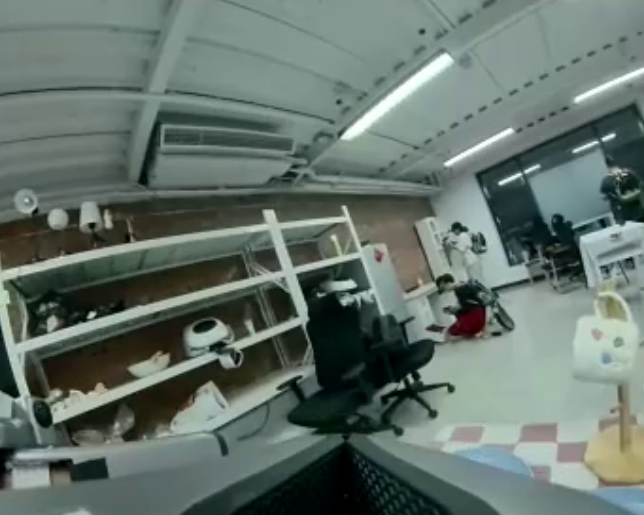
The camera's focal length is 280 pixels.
[request] If I'm looking through this camera, how far away is the spot at 371,172?
[reply] ~15.4 ft.
[request] From where this photo was taken, how far away is the spot at 142,85?
[reply] ~5.5 ft.
[request] Which one is closer to the lens, the spot at 423,300 or the spot at 289,338, in this image?
[reply] The spot at 289,338.
[request] Let me know the depth of the spot at 384,63.
[reply] ~7.4 ft.
[request] Which is the far one, the spot at 561,359 or the spot at 539,223?
[reply] The spot at 539,223.
